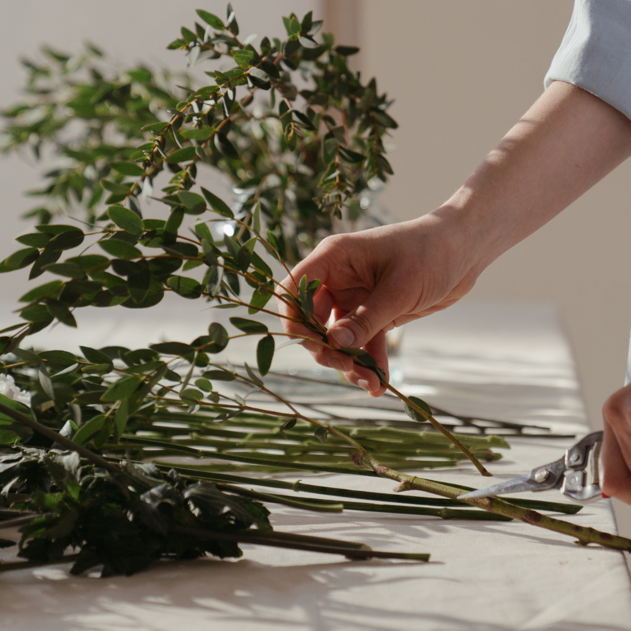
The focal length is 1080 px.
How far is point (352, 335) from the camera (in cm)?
72.0
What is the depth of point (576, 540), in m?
0.674
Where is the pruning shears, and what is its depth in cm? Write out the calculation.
Position in the image: (559, 474)
Edges: (459, 498), (597, 463)
Size in the image = sqrt((597 - 459)^2 + (498 - 463)^2) = 142 px
Actual size ≈ 8.6 cm
Distance from the camera = focal length * actual size / size in the image = 1080 * 8.6 / 142 = 65.4 cm
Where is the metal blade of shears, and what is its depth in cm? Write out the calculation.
Position in the image: (525, 481)
Edges: (458, 498), (564, 471)
Size in the image = sqrt((564 - 458)^2 + (498 - 471)^2) = 109 px
Actual size ≈ 6.6 cm
Distance from the camera = focal length * actual size / size in the image = 1080 * 6.6 / 109 = 65.4 cm
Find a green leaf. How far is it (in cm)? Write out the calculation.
Position in the image: (65, 270)
Edges: (41, 266), (85, 273)
Size in the image = sqrt((85 - 41)^2 + (273 - 266)^2) = 45 px
Actual size ≈ 2.5 cm
Distance from the camera = focal length * actual size / size in the image = 1080 * 2.5 / 45 = 60.0 cm
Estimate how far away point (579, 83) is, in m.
0.821
